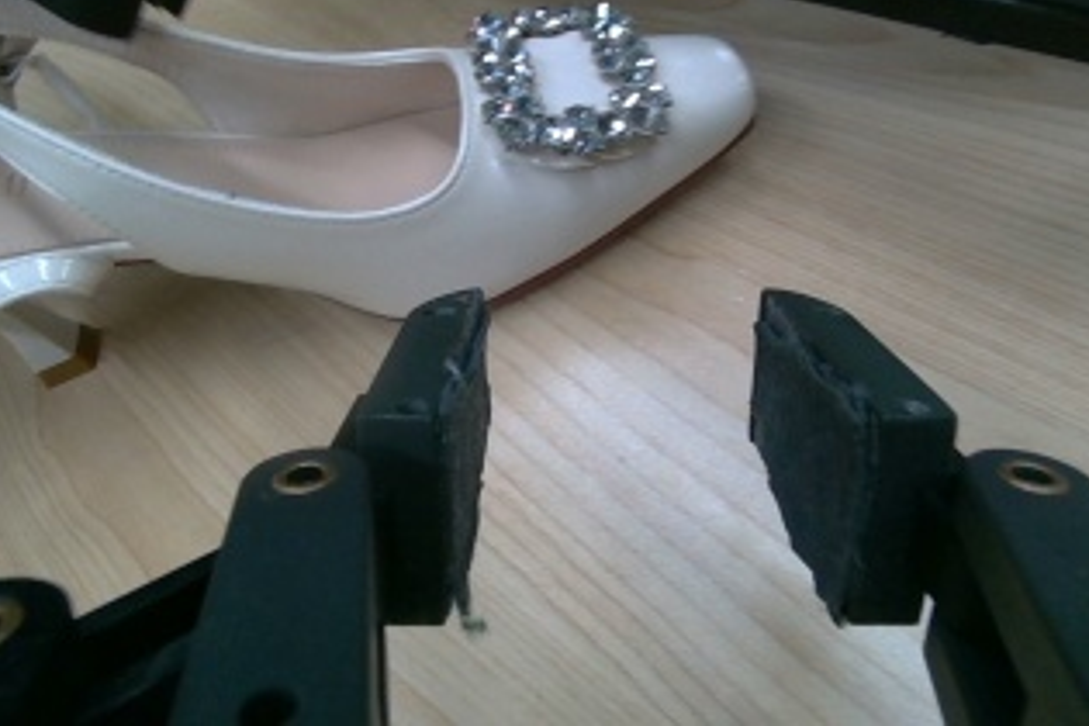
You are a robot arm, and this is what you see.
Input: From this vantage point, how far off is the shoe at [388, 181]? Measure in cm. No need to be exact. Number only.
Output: 21
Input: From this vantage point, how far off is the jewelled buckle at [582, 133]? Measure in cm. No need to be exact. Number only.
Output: 16
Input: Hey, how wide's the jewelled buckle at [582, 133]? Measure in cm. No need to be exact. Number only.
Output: 4
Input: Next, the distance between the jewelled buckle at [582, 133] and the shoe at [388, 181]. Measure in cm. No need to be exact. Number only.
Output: 7
